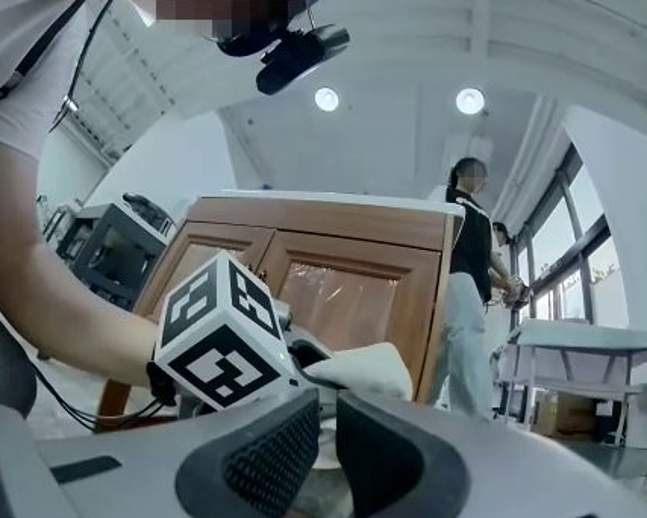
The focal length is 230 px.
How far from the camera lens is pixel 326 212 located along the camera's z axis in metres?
0.408

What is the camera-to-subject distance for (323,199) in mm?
427

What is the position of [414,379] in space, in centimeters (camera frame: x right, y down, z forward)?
(10.9, 14.3, 23.9)

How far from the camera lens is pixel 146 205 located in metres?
2.198

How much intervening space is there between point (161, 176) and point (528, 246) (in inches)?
313.81

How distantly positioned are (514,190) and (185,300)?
6.689 m

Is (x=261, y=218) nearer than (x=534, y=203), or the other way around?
(x=261, y=218)

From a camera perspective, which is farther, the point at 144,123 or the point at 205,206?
the point at 144,123

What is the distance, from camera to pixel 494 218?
5536 millimetres

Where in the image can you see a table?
[596, 341]

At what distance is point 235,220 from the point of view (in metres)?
0.474

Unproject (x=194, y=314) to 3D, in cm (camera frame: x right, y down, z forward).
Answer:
(-7.9, 3.3, 12.7)

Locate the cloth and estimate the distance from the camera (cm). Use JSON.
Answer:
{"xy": [361, 368], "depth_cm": 20.8}

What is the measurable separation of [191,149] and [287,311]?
469.2 cm

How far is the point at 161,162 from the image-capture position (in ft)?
10.141

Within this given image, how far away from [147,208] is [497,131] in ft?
21.629

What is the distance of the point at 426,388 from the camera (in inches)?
9.04

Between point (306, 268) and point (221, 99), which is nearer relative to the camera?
point (306, 268)

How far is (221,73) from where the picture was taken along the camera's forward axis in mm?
2166

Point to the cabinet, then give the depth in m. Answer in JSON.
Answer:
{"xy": [338, 273], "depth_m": 0.348}
